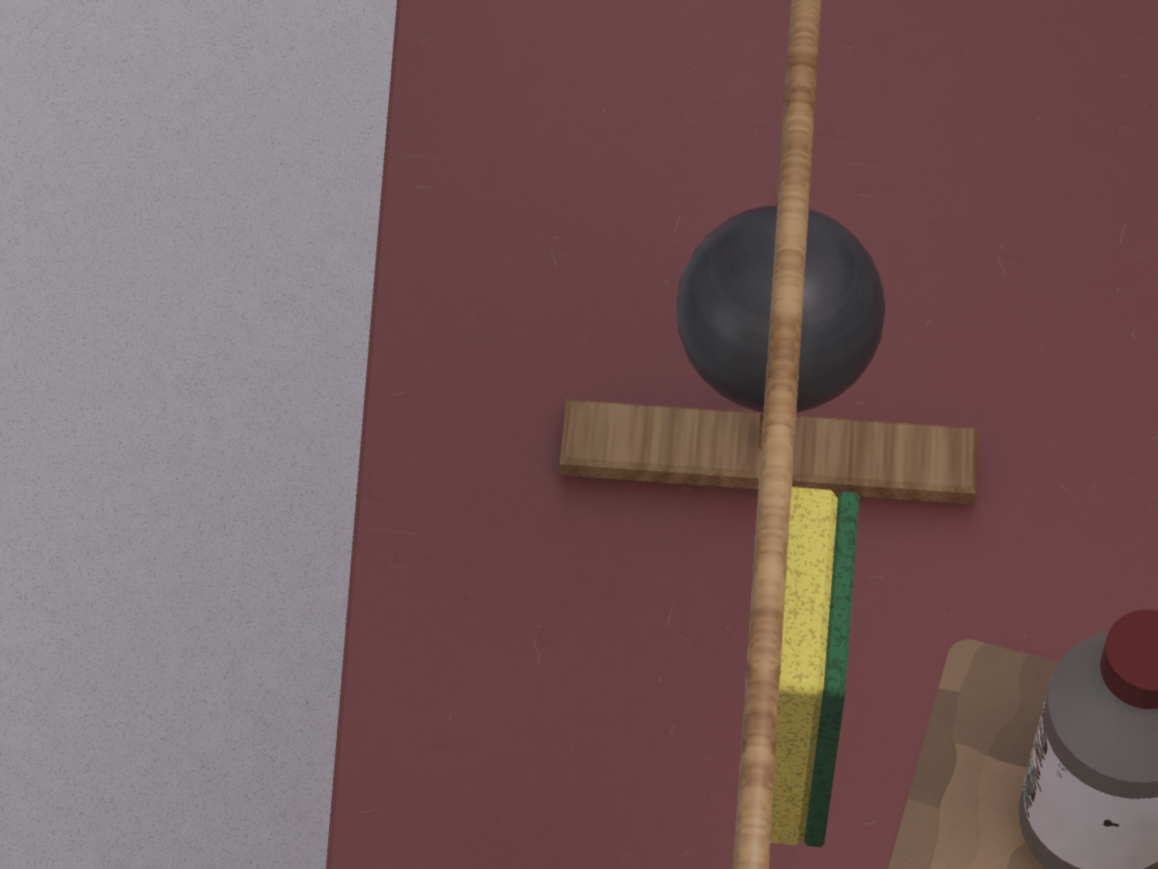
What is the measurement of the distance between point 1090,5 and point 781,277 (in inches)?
18.70

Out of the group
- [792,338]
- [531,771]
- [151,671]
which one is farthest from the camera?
[151,671]

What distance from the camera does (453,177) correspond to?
1.25 m

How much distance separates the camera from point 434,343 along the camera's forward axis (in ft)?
3.95

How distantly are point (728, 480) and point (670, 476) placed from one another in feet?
0.07

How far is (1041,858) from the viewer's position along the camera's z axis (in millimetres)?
1074

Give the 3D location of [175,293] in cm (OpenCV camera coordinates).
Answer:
(-29.0, -10.1, 216.1)

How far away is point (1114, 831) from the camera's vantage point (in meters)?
1.03

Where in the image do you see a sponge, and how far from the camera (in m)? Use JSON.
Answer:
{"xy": [813, 660], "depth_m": 0.821}

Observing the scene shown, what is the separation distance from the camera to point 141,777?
1.95 metres

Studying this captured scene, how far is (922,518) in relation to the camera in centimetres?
115.7

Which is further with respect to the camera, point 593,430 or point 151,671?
point 151,671

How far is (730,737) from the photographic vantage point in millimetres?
1106

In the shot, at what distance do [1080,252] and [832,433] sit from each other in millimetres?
143

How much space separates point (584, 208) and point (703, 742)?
0.25 meters

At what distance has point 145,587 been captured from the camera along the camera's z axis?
2.03 m

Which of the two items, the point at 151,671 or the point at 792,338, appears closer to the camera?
the point at 792,338

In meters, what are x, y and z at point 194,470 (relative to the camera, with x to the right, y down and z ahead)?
(-0.265, 0.025, 2.079)
